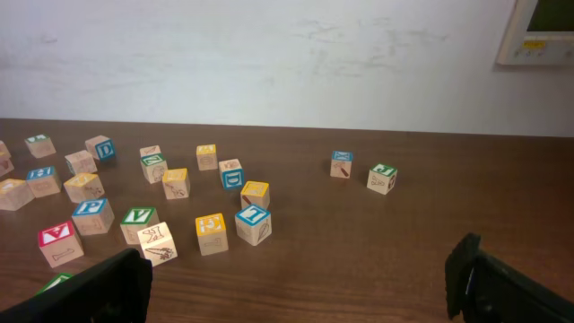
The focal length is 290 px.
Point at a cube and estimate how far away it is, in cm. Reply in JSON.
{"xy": [210, 223], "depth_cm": 31.9}
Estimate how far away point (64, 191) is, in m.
0.429
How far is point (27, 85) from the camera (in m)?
0.656
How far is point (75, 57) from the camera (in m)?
0.613
